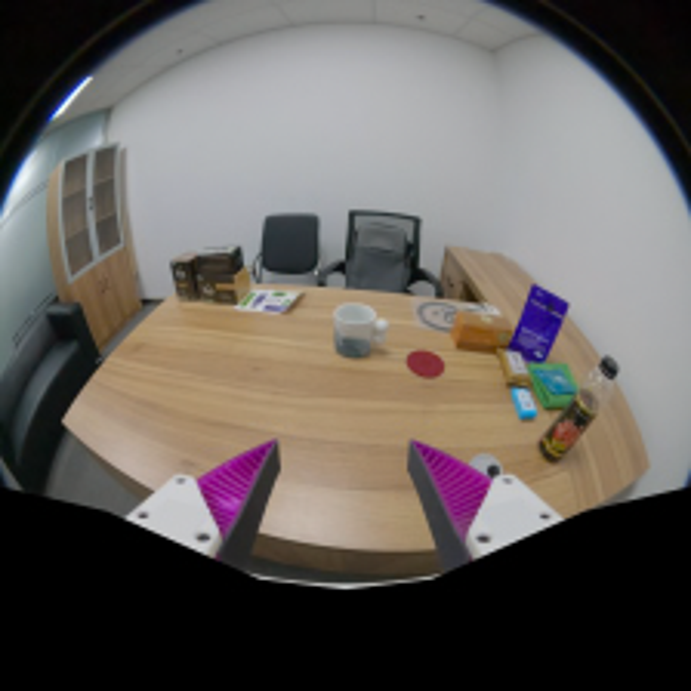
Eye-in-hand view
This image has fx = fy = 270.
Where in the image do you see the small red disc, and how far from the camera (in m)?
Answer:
424,365, 0.59 m
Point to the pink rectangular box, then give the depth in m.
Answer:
This photo doesn't show any pink rectangular box.
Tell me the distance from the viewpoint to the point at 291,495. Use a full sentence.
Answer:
The point at 291,495 lies at roughly 0.35 m from the camera.
